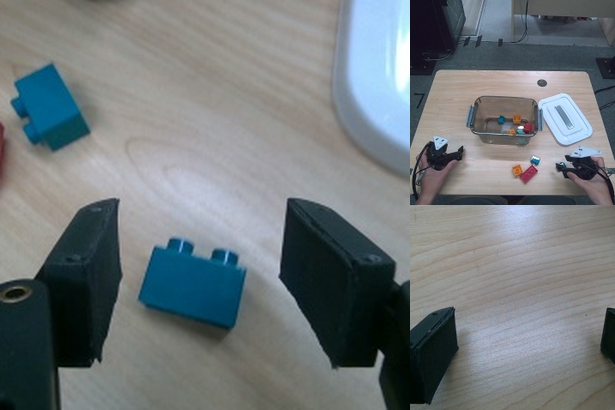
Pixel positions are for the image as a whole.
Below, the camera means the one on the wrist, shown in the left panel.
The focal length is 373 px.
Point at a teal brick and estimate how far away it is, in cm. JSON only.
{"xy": [192, 284], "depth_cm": 12.4}
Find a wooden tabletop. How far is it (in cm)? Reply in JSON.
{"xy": [221, 154], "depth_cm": 15.3}
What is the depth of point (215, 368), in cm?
12.3
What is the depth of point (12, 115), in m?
0.17
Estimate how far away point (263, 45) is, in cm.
17.3
